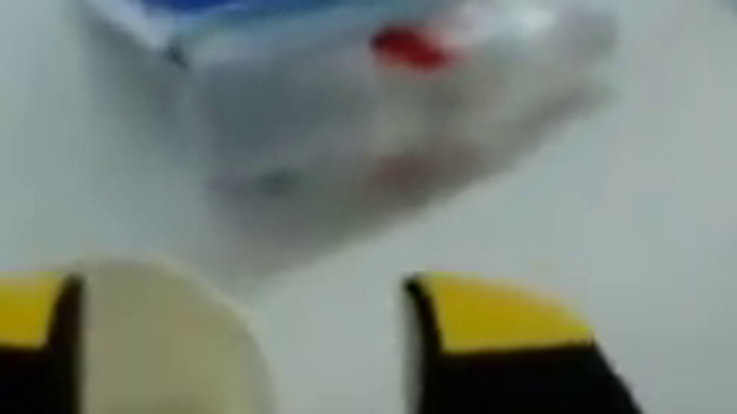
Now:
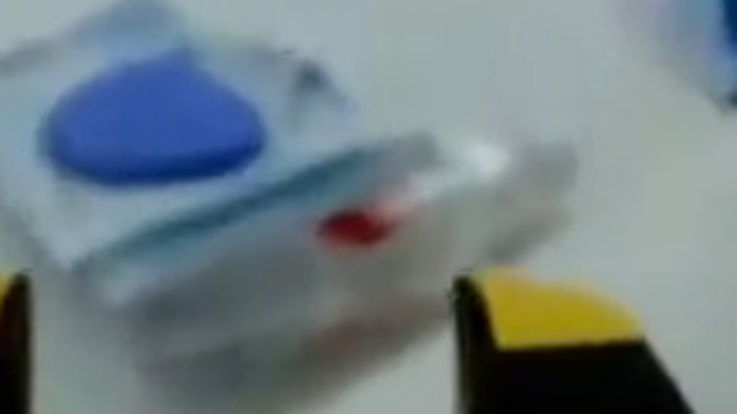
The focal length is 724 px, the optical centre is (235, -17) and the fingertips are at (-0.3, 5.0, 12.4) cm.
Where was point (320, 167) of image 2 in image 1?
out of view
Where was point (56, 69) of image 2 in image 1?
out of view
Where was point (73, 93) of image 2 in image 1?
out of view
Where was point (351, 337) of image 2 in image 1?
[405, 171]
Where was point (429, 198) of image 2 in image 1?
[482, 41]
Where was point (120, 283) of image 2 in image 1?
[199, 74]
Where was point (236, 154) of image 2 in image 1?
out of view
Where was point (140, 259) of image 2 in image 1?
[219, 51]
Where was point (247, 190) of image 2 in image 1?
out of view
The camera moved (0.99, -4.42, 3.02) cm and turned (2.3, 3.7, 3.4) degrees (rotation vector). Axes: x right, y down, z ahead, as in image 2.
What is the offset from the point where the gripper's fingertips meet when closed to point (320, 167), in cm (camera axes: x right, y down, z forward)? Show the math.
In image 1: out of view, so can't triangulate
Depth: about 18.8 cm
Right of the camera: about 2.3 cm
Down from the camera: about 4.9 cm
From the fingertips = (right, down, depth) - fingertips = (2.3, 4.9, 18.8) - (-0.3, 5.0, 12.4) = (2.6, -0.1, 6.4) cm
Between the fingers? no
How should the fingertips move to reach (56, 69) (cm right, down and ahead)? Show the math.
In image 1: out of view, so can't triangulate
Depth: about 32.6 cm
Right of the camera: about -8.3 cm
Down from the camera: about 4.0 cm
From the fingertips = (right, down, depth) - fingertips = (-8.3, 4.0, 32.6) - (-0.3, 5.0, 12.4) = (-8.0, -1.0, 20.2) cm
Between the fingers? no
